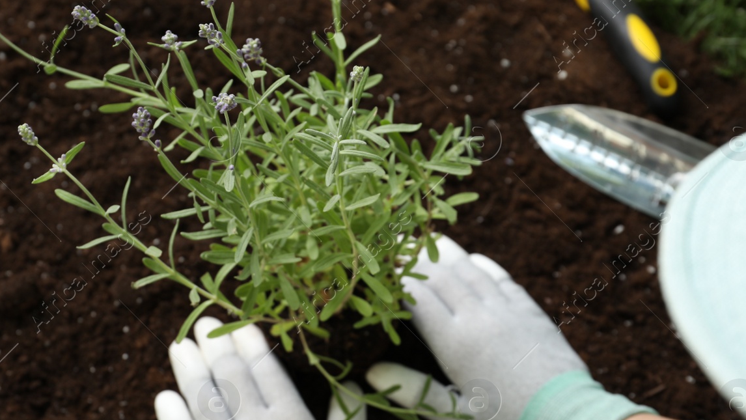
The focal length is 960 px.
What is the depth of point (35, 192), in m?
0.731
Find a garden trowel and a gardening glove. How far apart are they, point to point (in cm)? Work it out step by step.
Garden trowel: pixel (618, 152), depth ~ 72.7 cm
Gardening glove: pixel (503, 370), depth ~ 68.6 cm
Gap in the image plane ~ 18.5 cm
Depth gap = 72.7 - 68.6 = 4.1 cm
Total distance = sqrt(gap in the image plane**2 + depth gap**2) = sqrt(18.5**2 + 4.1**2) = 18.9 cm
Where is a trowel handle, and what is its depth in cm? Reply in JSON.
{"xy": [625, 32], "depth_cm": 75.2}
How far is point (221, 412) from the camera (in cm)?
68.3
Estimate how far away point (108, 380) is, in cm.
69.6
